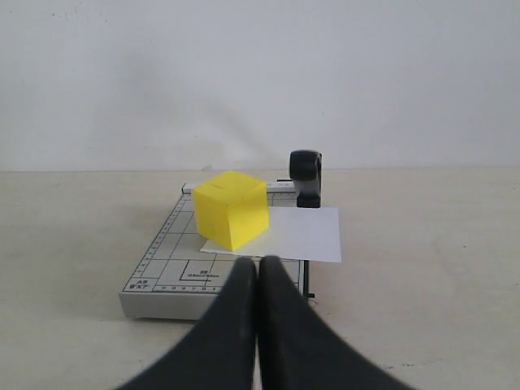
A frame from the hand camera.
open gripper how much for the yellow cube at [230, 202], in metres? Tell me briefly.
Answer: Close to 0.081 m.
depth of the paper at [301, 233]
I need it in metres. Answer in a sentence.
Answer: It's about 0.450 m away.
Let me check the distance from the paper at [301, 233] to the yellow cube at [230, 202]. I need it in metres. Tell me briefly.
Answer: Roughly 0.094 m in a straight line.
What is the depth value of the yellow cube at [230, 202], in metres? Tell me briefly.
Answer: Around 0.410 m.
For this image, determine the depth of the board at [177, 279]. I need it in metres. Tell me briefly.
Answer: Depth: 0.396 m.
